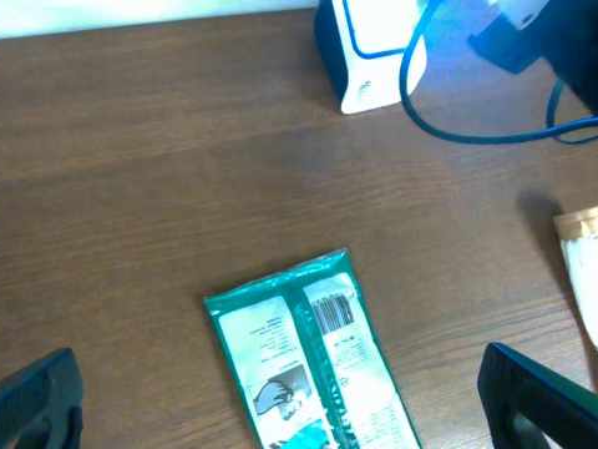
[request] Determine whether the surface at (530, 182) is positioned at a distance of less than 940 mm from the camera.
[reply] Yes
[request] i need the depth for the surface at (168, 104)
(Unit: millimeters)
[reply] 405 mm
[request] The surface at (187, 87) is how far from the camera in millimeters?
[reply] 414 mm
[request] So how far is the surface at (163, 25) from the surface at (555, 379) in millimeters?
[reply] 468 mm
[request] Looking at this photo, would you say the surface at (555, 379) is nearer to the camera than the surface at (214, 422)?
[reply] Yes
